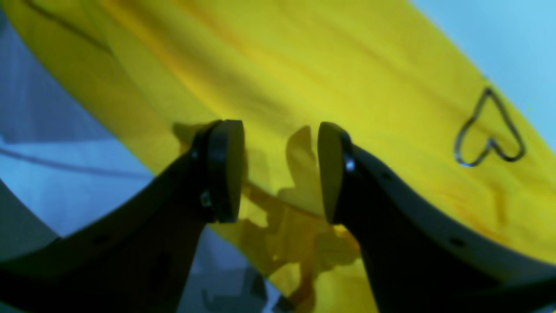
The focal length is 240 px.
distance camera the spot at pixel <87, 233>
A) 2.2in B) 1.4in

A

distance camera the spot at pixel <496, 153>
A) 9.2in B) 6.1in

B

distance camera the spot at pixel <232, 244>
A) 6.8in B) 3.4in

A

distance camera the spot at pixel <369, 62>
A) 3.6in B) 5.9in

B

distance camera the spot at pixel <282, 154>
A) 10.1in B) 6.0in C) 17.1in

B

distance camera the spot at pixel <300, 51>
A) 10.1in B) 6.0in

B

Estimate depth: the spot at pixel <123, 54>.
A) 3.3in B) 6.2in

B

